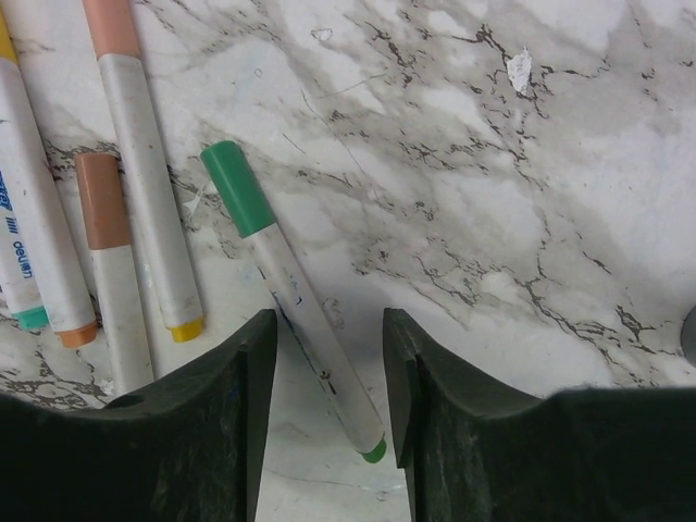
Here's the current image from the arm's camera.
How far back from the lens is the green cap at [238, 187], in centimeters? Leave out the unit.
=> 13.6
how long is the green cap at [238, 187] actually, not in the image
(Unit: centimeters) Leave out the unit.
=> 3.1
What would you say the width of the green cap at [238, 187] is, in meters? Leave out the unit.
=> 0.013
